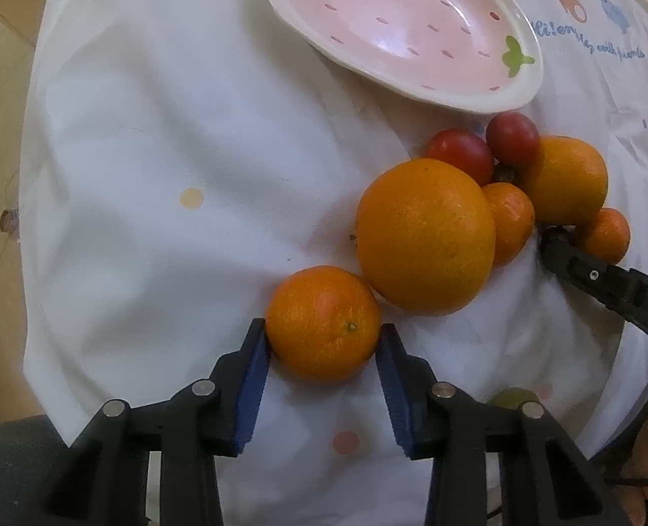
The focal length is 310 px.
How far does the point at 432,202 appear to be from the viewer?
98 mm

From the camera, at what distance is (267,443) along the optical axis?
0.110 meters

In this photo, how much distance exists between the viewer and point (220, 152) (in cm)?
12.3

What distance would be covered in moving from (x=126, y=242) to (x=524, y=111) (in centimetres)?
24.6

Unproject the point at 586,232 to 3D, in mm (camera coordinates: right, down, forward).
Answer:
(160, -17, 138)

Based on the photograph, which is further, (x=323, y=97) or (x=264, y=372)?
(x=323, y=97)

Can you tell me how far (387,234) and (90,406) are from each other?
0.154m

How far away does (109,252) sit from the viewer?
10.6cm

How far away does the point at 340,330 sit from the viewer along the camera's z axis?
0.342 ft

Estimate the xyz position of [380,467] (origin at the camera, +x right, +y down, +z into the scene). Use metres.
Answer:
(0.026, 0.094, 0.118)

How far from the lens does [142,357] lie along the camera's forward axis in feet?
0.354

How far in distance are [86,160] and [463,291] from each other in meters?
0.168

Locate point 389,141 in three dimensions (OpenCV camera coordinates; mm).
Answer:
(32, -60, 143)

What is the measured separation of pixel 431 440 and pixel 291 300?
6.5cm

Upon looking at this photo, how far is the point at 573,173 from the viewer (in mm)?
120

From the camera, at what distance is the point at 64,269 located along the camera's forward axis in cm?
10.4

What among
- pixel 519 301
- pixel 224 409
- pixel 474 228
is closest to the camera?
pixel 224 409

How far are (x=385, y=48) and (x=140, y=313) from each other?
19.2cm

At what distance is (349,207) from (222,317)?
0.073 meters

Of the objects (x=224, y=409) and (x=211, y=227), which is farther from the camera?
(x=211, y=227)

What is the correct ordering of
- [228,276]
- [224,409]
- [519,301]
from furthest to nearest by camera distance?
1. [519,301]
2. [228,276]
3. [224,409]

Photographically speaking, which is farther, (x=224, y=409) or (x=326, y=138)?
(x=326, y=138)

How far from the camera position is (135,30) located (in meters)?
0.104
